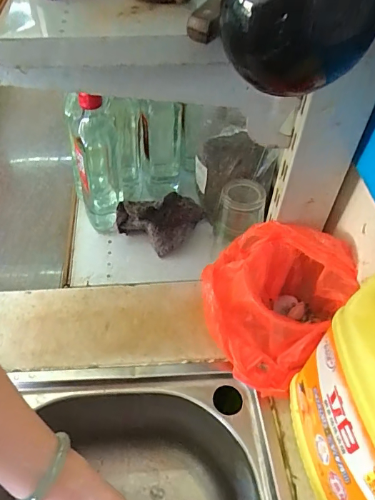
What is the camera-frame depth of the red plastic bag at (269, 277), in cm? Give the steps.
Edges: (331, 235), (234, 377)
Physical size across the view ≈ 18.4 cm
Size in pixels = √((331 - 234)² + (377 - 235)²) = 172 px
Focal length ≈ 410 px
Depth = focal length × physical size / size in pixels = 410 × 18.4 / 172 = 43.9 cm
